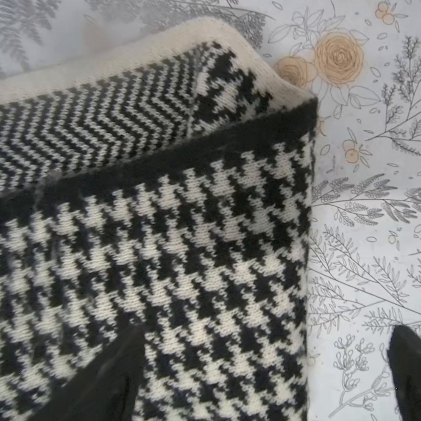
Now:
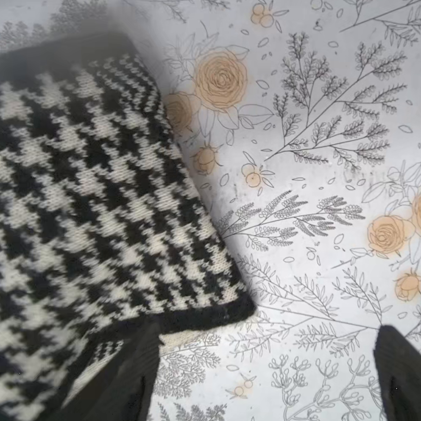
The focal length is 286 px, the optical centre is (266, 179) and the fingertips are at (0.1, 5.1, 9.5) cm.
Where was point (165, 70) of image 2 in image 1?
[289, 34]
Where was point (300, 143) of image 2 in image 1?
[399, 132]
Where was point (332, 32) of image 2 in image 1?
out of view
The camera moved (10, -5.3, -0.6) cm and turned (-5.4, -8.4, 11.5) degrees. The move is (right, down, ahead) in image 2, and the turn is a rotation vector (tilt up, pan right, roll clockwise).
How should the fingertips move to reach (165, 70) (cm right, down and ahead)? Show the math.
Match in image 1: (289, 34)
Lens distortion: small
With the camera's turn undone = (289, 34) rotated by (5.4, 8.4, -11.5) degrees = (300, -10)
Shift in x = 300 − 165 = 135 px
Pixels from centre = 300 − 266 = 34 px
Depth = (focal length × move right − pixels from centre × move ahead) ÷ shift = (286 × 10 − 34 × (-0.6)) ÷ 135 = (2860 − (-20.4)) ÷ 135 = 2880.4 ÷ 135 = 21.3 cm
Right of the camera ≈ -7.6 cm
Down from the camera ≈ -7.6 cm
Offset = (right, down, depth) − fingertips = (-7.6, -7.6, 21.3) − (0.1, 5.1, 9.5) = (-7.7, -12.7, 11.8) cm
Is that point where the fingertips would close? no
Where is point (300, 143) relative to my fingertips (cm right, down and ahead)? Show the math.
Match in image 1: (399, 132)
Lens distortion: small
With the camera's turn undone = (399, 132) rotated by (5.4, 8.4, -11.5) degrees = (442, 66)
Shift in x = 442 − 300 = 142 px
Pixels from centre = 442 − 266 = 176 px
Depth = (focal length × move right − pixels from centre × move ahead) ÷ shift = (286 × 10 − 176 × (-0.6)) ÷ 142 = (2860 − (-105.6)) ÷ 142 = 2965.6 ÷ 142 = 20.9 cm
Right of the camera ≈ 2.4 cm
Down from the camera ≈ -2.5 cm
Offset = (right, down, depth) − fingertips = (2.4, -2.5, 20.9) − (0.1, 5.1, 9.5) = (2.3, -7.6, 11.4) cm
Is that point where the fingertips would close? no
